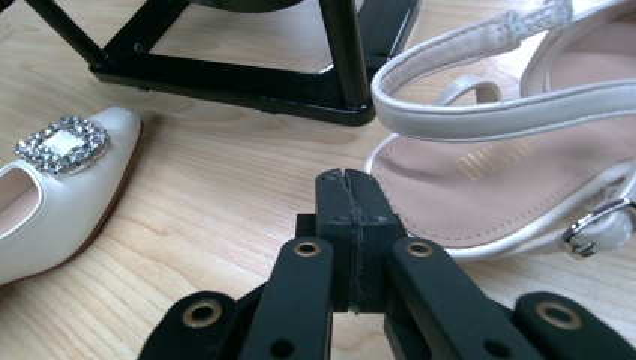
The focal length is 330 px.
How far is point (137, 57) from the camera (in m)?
0.280
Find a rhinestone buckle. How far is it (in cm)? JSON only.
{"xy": [51, 162], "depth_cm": 18.4}
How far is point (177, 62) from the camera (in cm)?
26.2
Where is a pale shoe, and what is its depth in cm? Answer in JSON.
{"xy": [60, 189], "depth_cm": 18.4}
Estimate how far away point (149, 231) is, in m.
0.201
